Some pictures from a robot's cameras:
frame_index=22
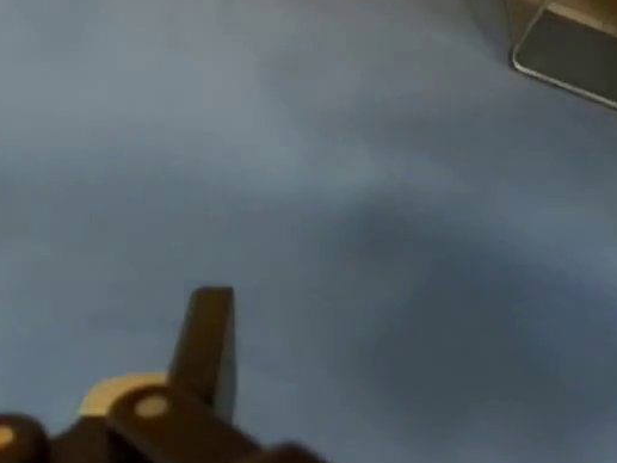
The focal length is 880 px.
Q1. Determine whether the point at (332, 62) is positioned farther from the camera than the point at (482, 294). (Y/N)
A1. Y

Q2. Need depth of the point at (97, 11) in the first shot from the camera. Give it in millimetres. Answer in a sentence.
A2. From the lens, the point at (97, 11) in the first shot is about 807 mm away.

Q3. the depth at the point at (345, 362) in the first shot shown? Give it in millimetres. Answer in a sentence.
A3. Seen from the camera, the point at (345, 362) in the first shot shown lies at a depth of 617 mm.

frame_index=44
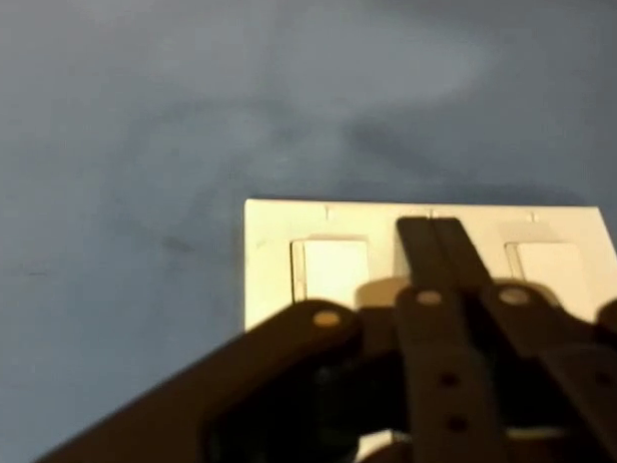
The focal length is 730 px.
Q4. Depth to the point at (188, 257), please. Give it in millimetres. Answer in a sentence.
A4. The camera's distance to the point at (188, 257) comes out to 307 mm.

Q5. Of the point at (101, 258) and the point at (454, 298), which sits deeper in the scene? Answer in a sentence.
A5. Of the point at (101, 258) and the point at (454, 298), the camera is farther from the point at (101, 258).

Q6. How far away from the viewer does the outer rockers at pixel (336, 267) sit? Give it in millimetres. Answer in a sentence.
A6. The scene depth at the outer rockers at pixel (336, 267) is 296 mm.

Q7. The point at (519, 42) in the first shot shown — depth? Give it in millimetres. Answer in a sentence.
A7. The estimated depth of the point at (519, 42) in the first shot shown from the camera is 1096 mm.

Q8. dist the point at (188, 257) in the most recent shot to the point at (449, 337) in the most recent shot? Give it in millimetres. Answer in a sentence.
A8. The distance separating the point at (188, 257) in the most recent shot and the point at (449, 337) in the most recent shot is roughly 205 mm.

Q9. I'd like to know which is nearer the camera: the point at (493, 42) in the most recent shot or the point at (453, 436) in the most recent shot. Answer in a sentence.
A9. Of the point at (493, 42) in the most recent shot and the point at (453, 436) in the most recent shot, the lower depth value goes to the point at (453, 436) in the most recent shot.

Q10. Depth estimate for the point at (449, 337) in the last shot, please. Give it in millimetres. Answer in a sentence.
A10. From where the picture was taken, the point at (449, 337) in the last shot is about 114 mm away.

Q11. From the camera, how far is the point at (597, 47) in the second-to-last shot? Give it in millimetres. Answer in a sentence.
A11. The distance from the camera to the point at (597, 47) in the second-to-last shot is 1235 mm.

